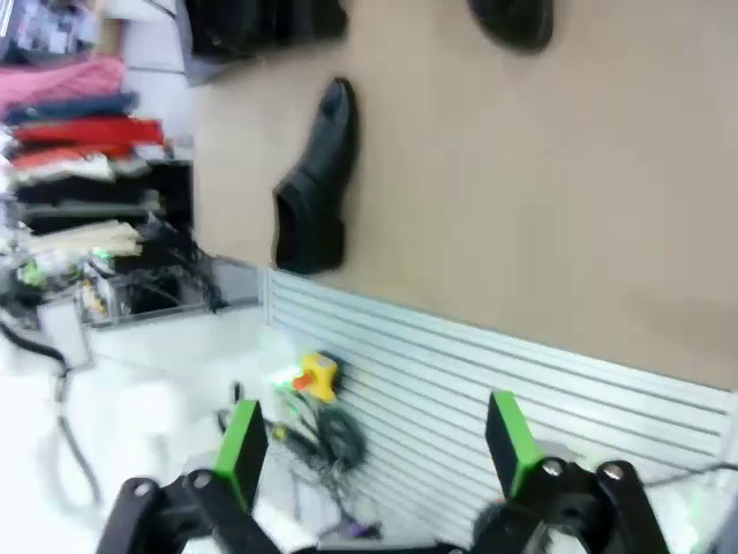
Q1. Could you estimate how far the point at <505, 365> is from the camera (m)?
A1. Approximately 0.59 meters.

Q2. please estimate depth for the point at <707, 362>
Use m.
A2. Approximately 0.29 meters.

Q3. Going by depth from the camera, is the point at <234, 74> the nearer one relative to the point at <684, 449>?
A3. No.

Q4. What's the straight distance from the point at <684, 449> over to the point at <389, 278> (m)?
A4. Approximately 0.46 meters.

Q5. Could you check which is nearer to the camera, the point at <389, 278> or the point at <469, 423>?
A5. The point at <389, 278>.

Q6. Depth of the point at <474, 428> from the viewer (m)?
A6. Approximately 0.65 meters.

